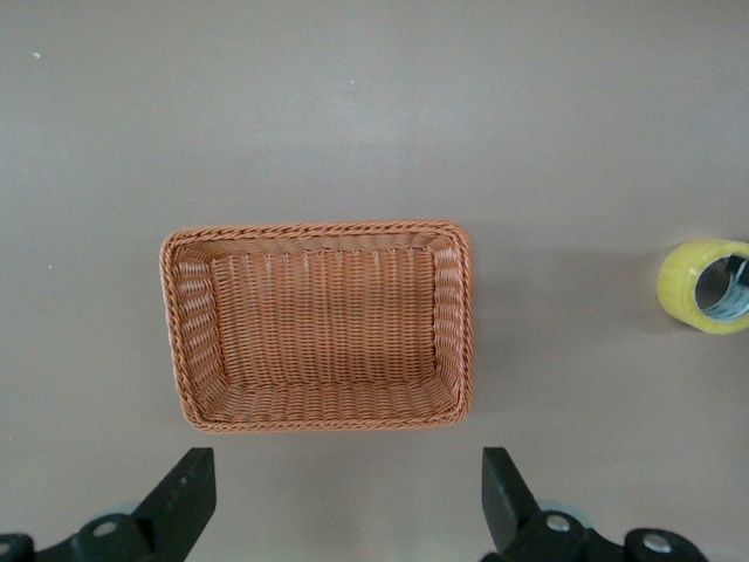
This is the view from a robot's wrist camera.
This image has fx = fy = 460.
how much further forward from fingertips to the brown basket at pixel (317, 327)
approx. 39.8 cm
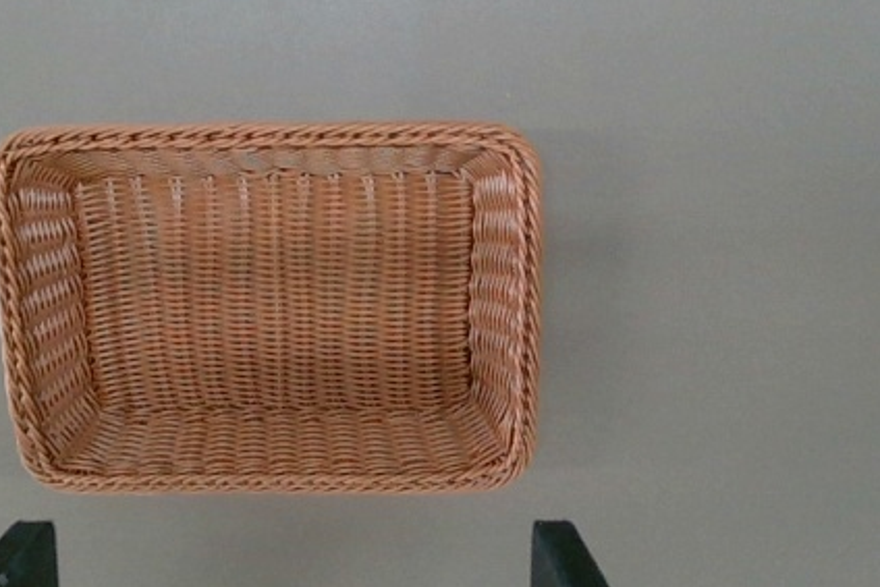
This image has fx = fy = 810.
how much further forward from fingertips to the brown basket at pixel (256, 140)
approx. 32.5 cm
